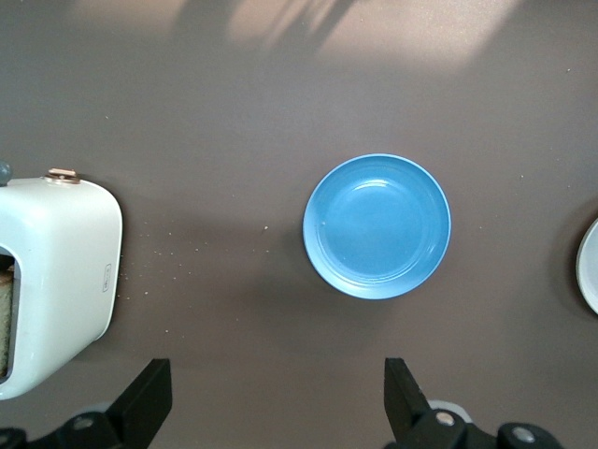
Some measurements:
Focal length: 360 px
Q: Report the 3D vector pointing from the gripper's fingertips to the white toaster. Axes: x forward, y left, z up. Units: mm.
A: (203, 236, 69)
